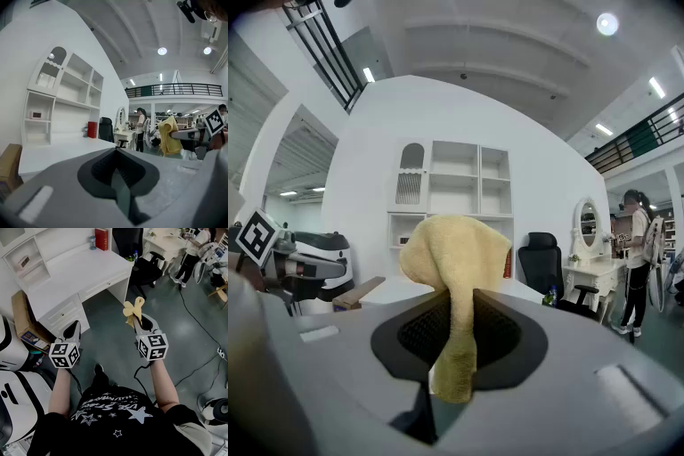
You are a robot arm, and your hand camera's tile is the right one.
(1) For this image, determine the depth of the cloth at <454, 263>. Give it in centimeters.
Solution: I'd say 11 cm.
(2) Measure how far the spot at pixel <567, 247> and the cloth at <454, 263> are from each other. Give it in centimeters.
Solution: Best guess: 175 cm.
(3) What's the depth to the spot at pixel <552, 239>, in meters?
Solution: It's roughly 1.18 m from the lens.
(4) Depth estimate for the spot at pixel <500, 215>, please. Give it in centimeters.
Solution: Estimated at 103 cm.
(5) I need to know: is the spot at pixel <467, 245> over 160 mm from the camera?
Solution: no
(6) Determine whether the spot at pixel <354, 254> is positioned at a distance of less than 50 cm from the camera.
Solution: no
